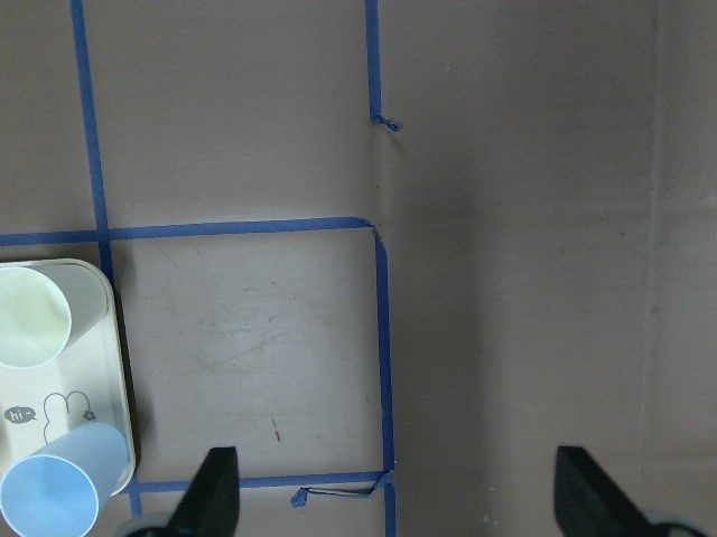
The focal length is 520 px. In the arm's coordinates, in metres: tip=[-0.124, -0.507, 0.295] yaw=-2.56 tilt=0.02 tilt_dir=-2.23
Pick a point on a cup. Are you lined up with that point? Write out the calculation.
Cup: at (56, 491)
Going straight down, the gripper lands at: (371, 299)
Error right in the picture ≈ -0.274 m
Error up in the picture ≈ -0.156 m
Picture right, in the arm's axes = (cos(yaw), sin(yaw)) = (cos(-2.56), sin(-2.56)) = (-0.836, -0.549)
Picture up, in the arm's axes = (-sin(yaw), cos(yaw)) = (0.549, -0.836)
Move = error right × picture right + error up × picture up = -0.274 × (-0.836, -0.549) + (-0.156) × (0.549, -0.836) = (0.143, 0.281) m
Goal = tip + move = (-0.124, -0.507) + (0.143, 0.281) = (0.019, -0.226) m
Distance to move = √(0.143² + 0.281²) = 0.315 m
Lined up (within 0.02 m)? 0.315 ≥ 0.02, so no
